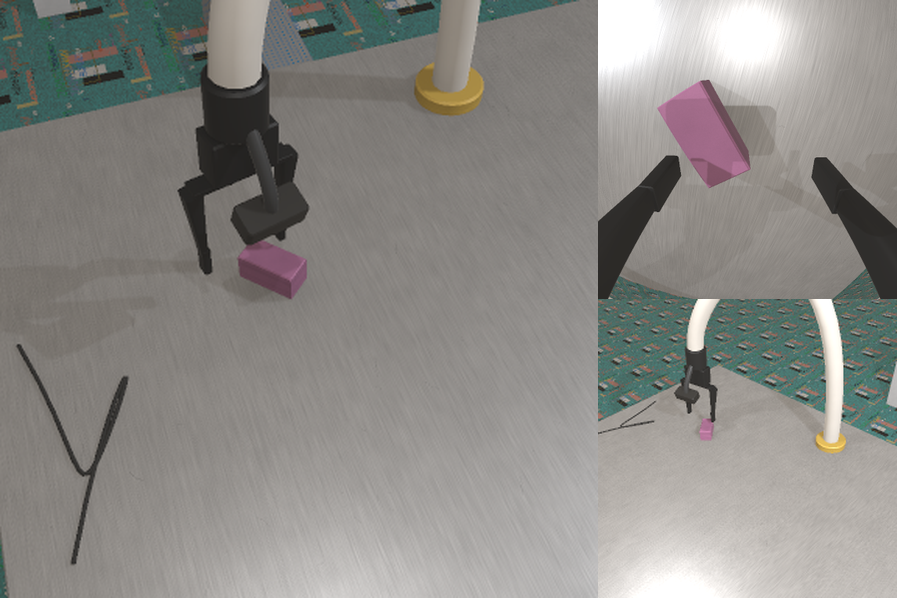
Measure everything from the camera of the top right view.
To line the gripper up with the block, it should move 0.025 m to the left and 0.018 m up.
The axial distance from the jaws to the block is 0.013 m.
